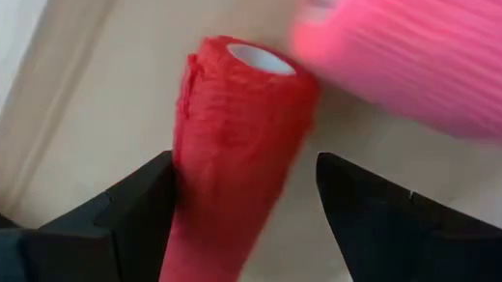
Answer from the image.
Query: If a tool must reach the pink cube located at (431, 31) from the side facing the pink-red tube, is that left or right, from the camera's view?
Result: left
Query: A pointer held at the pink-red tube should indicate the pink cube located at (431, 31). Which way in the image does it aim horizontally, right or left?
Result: right
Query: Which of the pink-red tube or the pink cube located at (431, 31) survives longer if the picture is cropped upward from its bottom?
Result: the pink cube
